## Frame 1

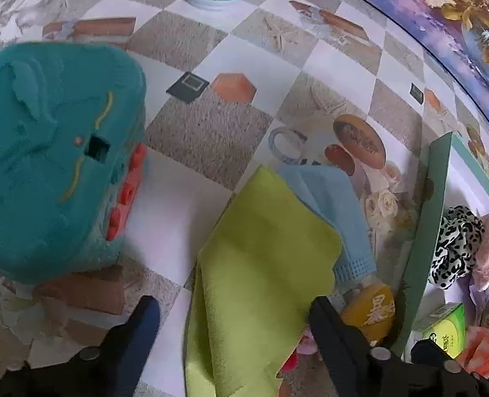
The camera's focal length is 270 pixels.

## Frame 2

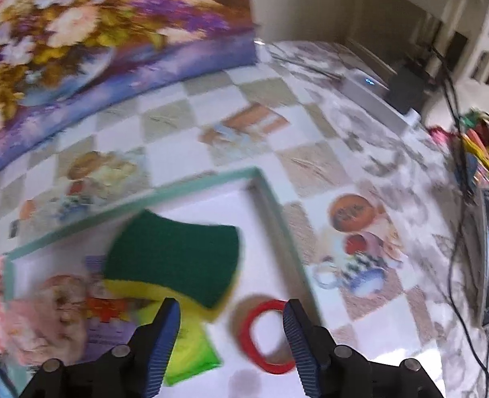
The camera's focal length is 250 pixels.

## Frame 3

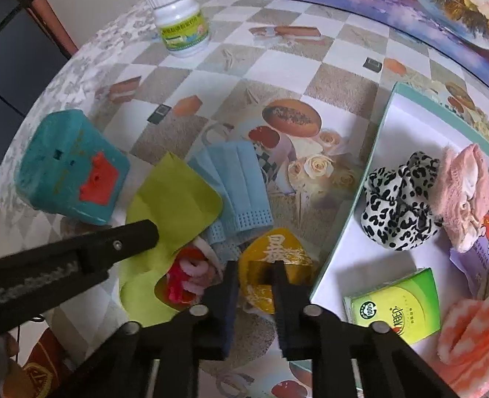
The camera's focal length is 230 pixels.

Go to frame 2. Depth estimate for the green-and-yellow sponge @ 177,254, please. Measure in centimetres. 16.3 cm.
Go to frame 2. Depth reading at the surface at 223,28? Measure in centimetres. 29.7 cm.
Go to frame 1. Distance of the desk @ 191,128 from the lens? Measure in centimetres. 16.4 cm.
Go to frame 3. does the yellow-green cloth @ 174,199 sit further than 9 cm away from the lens Yes.
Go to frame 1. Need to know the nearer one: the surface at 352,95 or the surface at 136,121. The surface at 136,121.
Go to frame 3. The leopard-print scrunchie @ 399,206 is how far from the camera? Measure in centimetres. 12.5 cm.
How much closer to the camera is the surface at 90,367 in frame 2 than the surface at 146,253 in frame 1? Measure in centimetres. 8.2 cm.
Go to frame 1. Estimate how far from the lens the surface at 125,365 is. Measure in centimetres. 6.7 cm.
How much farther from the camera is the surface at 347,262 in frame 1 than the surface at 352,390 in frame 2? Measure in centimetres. 9.3 cm.
